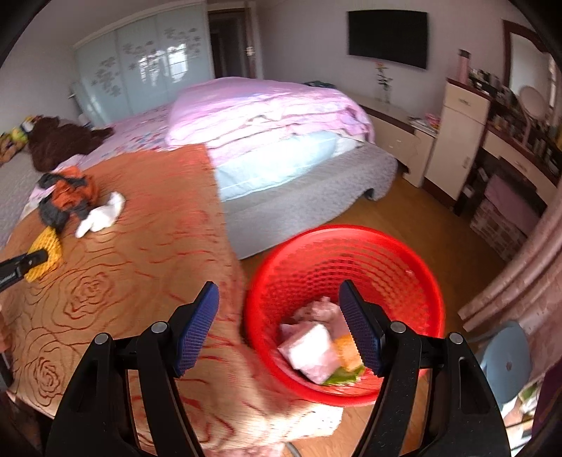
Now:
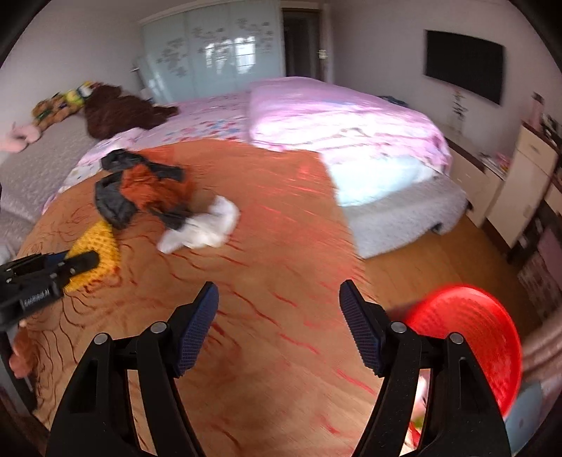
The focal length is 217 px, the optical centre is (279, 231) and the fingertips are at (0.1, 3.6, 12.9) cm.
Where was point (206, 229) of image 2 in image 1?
[102, 215]
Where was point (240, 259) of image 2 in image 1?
[123, 230]
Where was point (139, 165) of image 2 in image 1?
[60, 180]
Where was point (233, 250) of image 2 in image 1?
[120, 226]
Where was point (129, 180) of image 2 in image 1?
[56, 194]
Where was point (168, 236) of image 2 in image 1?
[81, 225]
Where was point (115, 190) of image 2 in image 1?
[50, 204]
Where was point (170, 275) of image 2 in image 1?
[84, 251]
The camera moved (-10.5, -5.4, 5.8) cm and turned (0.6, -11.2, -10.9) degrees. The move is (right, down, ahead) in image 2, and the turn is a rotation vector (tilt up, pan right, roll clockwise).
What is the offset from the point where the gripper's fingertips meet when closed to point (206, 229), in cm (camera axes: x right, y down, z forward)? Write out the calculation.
Match in image 1: (102, 215)
Lens distortion: too large to triangulate
Estimated depth ~ 18.2 cm
Right of the camera ~ -6.3 cm
Down from the camera ~ -0.2 cm
Offset = (right, down, depth) - fingertips = (-6.3, -0.2, 18.2) - (0.1, 3.6, 12.9) = (-6.4, -3.8, 5.3) cm
Between the fingers? no
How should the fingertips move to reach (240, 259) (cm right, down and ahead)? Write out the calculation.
Match in image 1: (123, 230)
Lens distortion: too large to triangulate
Estimated depth ~ 18.4 cm
Right of the camera = (x - centre x) * depth / focal length = (240 - 279) * 18.4 / 217 = -3.3 cm
Down from the camera = (y - centre y) * depth / focal length = (259 - 231) * 18.4 / 217 = 2.4 cm
Offset = (right, down, depth) - fingertips = (-3.3, 2.4, 18.4) - (0.1, 3.6, 12.9) = (-3.4, -1.2, 5.5) cm
Between the fingers? no
